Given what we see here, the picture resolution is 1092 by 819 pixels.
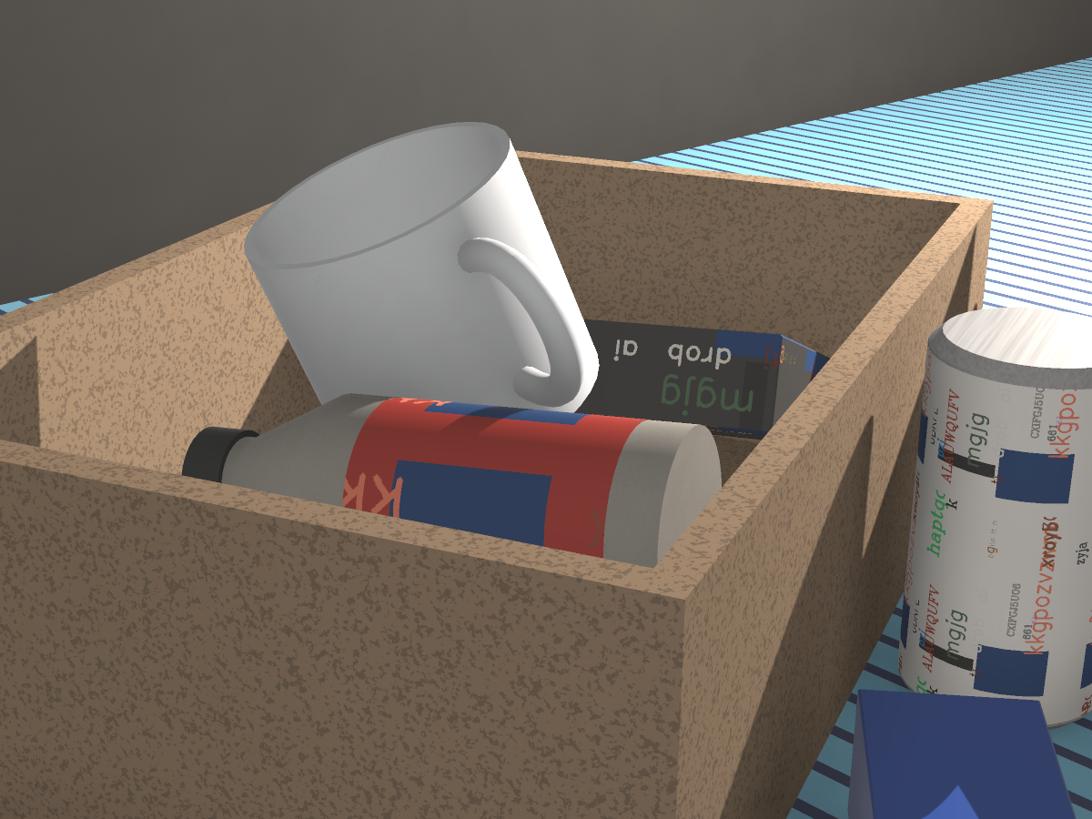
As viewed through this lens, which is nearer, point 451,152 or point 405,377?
point 405,377

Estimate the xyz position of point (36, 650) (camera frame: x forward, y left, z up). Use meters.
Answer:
(0.444, 0.133, -0.063)

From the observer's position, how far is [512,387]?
20.67 inches

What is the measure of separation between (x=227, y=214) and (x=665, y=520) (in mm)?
642

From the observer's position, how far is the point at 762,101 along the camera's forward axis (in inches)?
53.98

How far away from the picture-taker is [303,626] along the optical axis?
40.5cm

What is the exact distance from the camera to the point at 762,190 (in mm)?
711

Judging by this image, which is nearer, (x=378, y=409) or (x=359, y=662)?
(x=359, y=662)

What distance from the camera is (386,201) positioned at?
580 mm

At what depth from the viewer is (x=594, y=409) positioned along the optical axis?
637 millimetres

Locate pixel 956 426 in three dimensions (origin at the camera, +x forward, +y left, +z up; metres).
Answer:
(0.509, -0.123, -0.005)

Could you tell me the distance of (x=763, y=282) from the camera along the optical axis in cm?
72.5

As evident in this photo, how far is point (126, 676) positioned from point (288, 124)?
0.659 metres

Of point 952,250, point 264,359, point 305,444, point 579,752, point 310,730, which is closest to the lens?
point 579,752

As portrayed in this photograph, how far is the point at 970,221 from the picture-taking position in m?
0.654

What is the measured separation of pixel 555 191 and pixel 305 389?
0.477ft

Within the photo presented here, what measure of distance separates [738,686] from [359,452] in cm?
13.0
